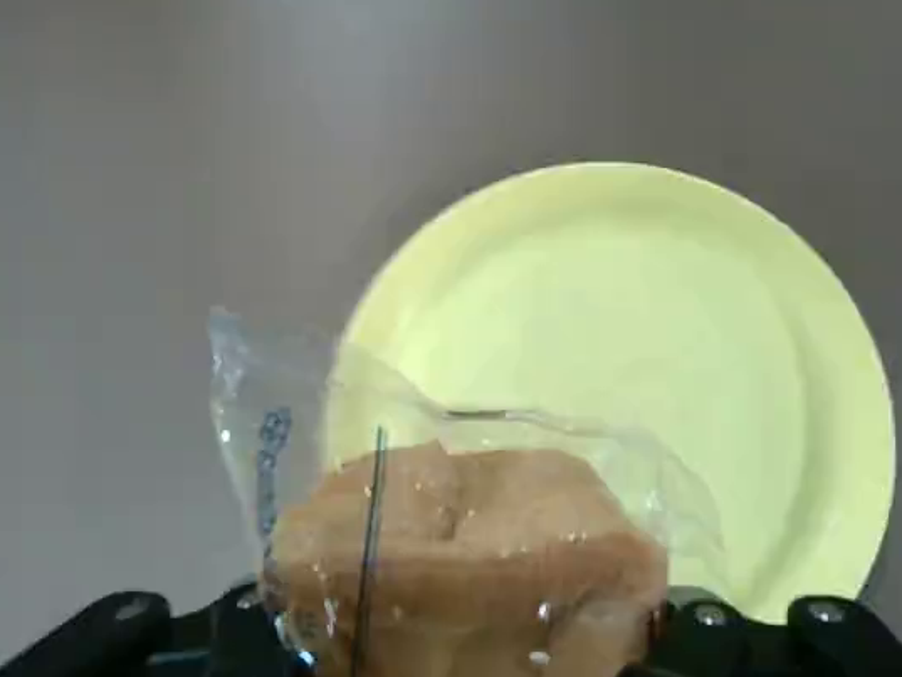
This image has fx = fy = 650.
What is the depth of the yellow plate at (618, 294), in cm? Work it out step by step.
Real span ≈ 17.4 cm
Edge pixels: (453, 205), (889, 503)
Span in pixels = sqrt((889 - 453)^2 + (503 - 205)^2) = 528 px
Depth = focal length * real span / span in pixels = 650 * 17.4 / 528 = 21.4 cm
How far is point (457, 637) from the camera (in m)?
0.094
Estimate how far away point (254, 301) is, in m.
0.243
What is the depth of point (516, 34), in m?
0.246
